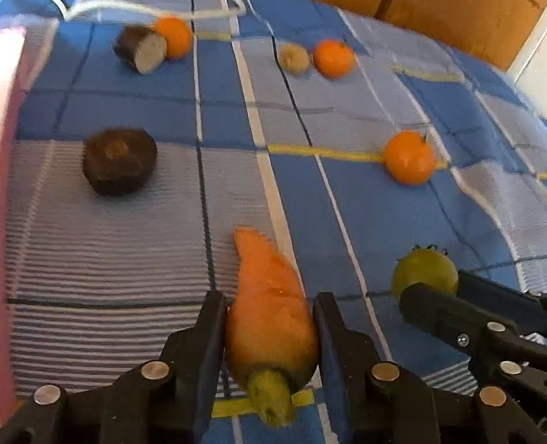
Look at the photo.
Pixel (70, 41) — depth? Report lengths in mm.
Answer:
Looks like 240 mm.
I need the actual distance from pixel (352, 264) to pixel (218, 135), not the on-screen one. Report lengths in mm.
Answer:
approx 117 mm
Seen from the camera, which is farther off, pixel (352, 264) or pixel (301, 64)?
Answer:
The more distant is pixel (301, 64).
